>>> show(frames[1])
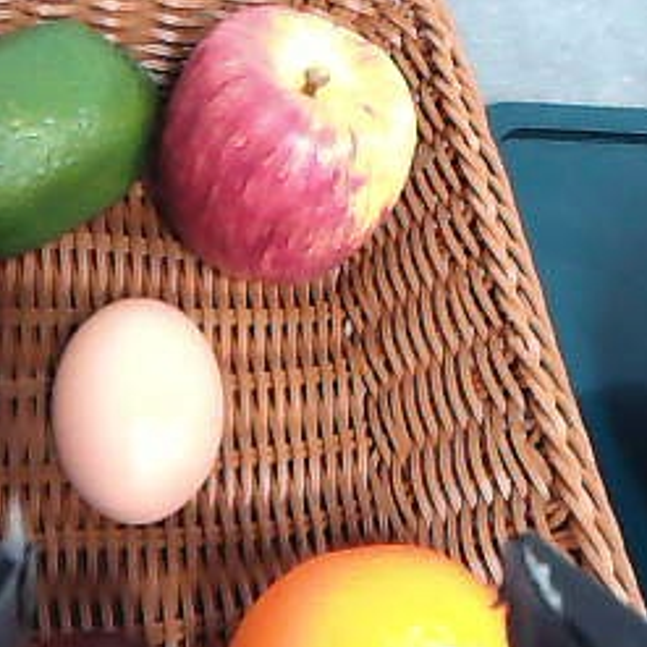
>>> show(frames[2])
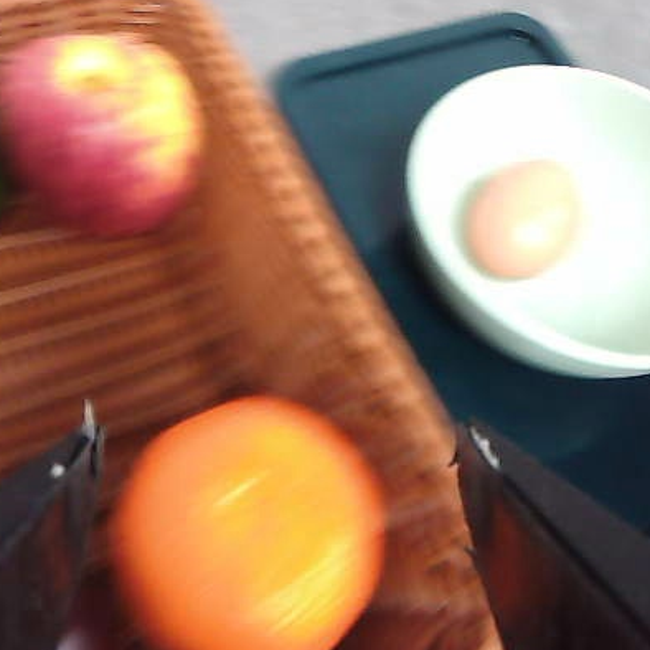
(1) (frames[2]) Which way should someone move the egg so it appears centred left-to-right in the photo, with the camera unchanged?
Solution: left
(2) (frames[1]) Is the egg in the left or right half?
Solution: left
